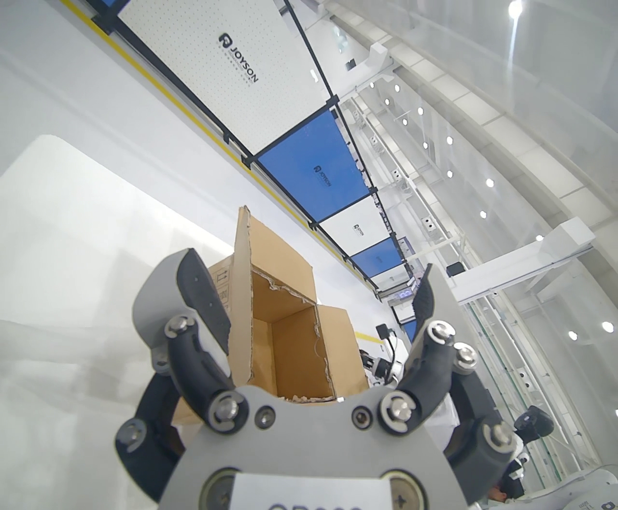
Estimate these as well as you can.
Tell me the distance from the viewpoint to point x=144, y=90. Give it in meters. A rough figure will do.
1.55m

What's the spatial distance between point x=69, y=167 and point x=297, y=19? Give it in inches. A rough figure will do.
87in

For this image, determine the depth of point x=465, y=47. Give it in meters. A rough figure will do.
4.46m

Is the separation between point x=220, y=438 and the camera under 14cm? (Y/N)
Y

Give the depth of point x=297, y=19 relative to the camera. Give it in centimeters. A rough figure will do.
172cm

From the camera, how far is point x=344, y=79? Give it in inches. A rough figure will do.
237in

